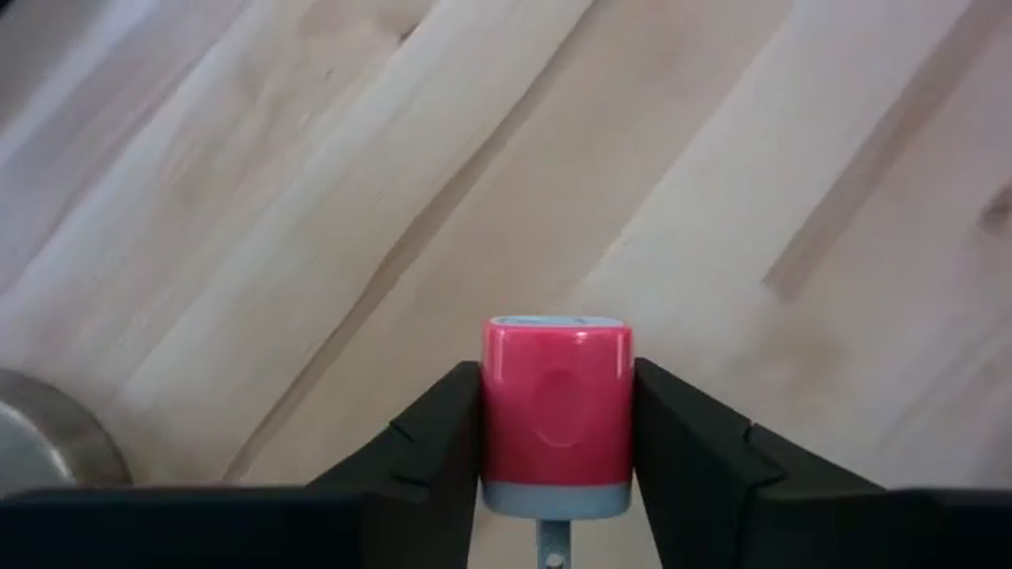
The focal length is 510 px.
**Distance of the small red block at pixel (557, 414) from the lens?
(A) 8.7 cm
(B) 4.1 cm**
A

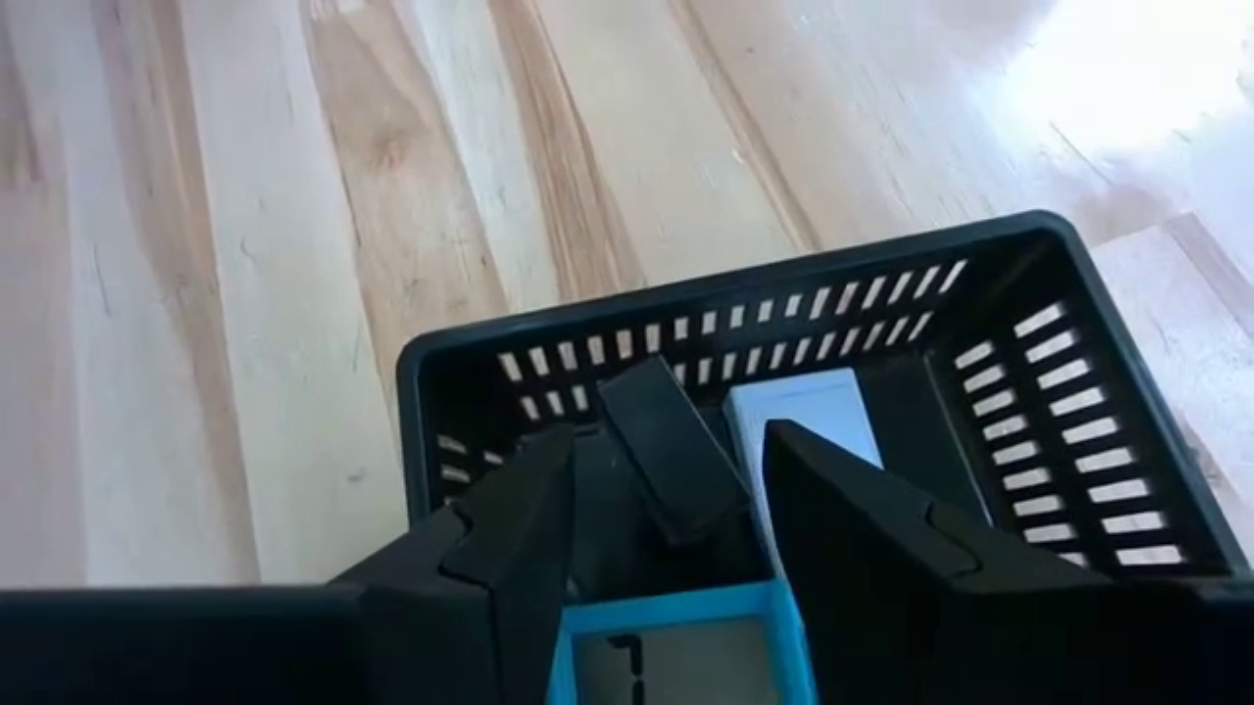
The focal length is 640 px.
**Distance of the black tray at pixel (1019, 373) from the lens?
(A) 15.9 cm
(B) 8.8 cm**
A

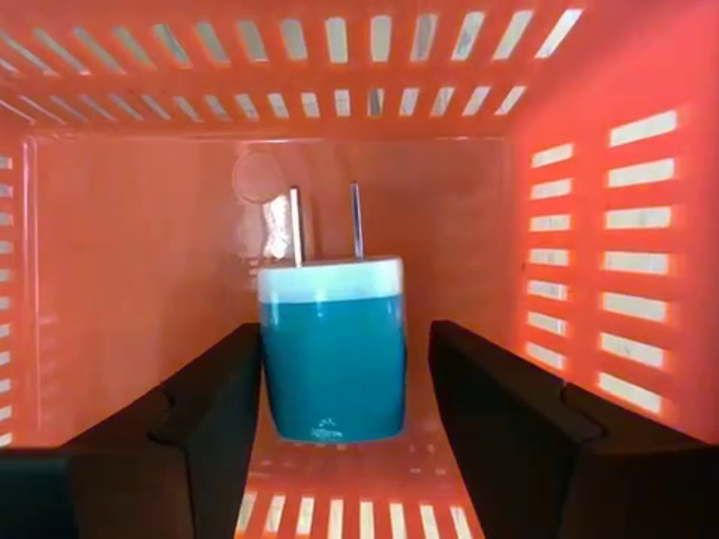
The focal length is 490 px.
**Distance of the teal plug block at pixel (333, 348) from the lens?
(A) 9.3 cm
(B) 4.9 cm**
A

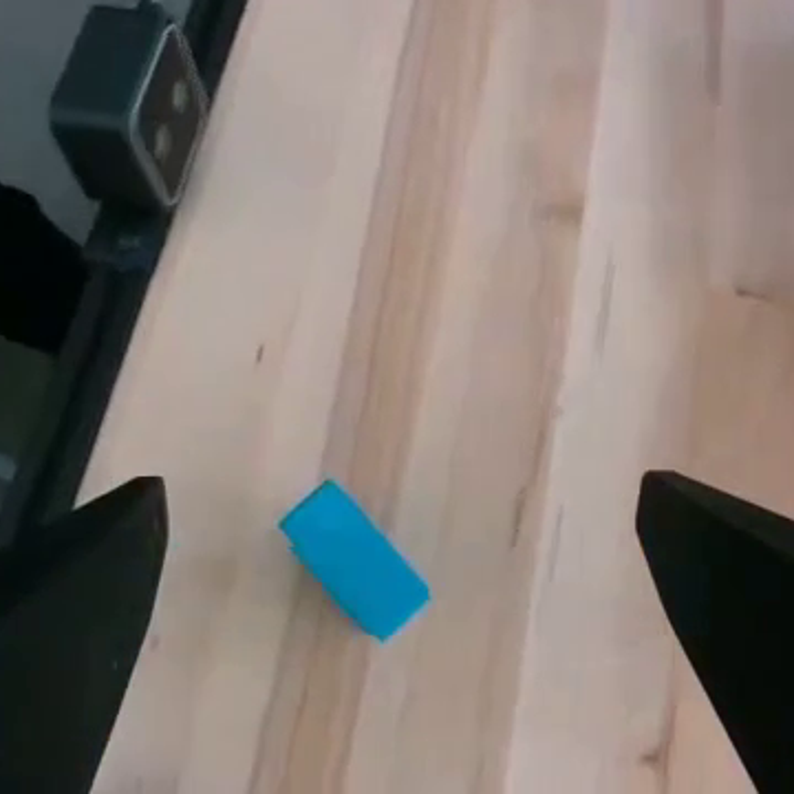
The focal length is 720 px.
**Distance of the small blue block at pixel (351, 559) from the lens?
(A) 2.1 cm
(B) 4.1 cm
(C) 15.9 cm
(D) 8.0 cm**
C

